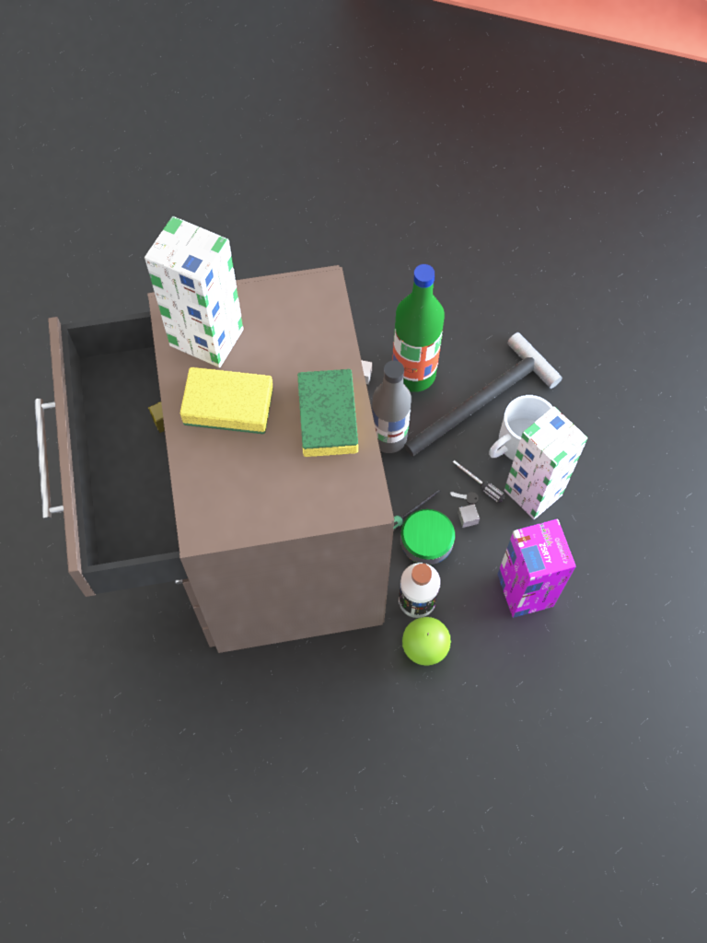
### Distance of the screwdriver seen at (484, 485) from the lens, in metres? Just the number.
1.84

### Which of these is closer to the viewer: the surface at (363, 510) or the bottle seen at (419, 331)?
surface at (363, 510)

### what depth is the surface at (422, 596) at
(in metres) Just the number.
1.68

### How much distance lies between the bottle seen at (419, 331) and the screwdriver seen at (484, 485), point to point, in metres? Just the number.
0.28

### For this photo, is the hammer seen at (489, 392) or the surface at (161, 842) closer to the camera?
surface at (161, 842)

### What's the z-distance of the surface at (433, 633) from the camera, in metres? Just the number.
1.68

